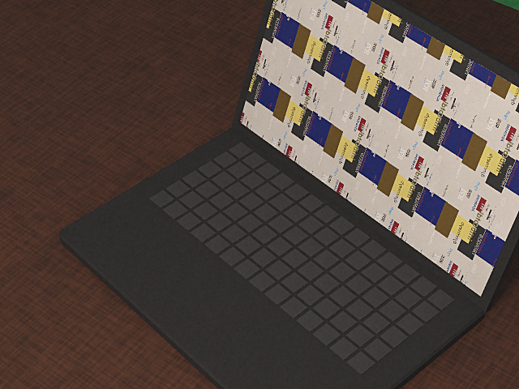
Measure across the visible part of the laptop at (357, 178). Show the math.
Real span ≈ 33.4 cm
Opposite edges: (192, 364), (475, 46)
Apparent span = √((475 - 192)² + (364 - 46)²) = 426 px
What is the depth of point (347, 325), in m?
0.899
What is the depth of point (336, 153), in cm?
98.7
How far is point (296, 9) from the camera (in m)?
0.985
